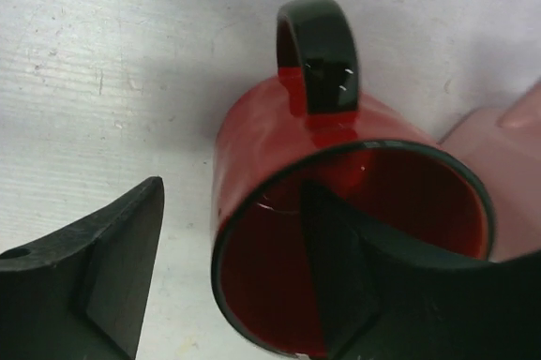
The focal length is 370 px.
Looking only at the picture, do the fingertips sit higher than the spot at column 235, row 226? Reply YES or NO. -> YES.
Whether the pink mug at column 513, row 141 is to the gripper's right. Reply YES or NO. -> YES
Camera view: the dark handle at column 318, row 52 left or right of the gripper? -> Right, that's it.
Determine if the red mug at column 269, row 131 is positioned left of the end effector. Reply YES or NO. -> NO
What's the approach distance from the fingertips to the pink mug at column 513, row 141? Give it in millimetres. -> Approximately 15 mm.
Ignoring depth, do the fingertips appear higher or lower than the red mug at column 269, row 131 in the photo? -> The fingertips are lower in the photo.
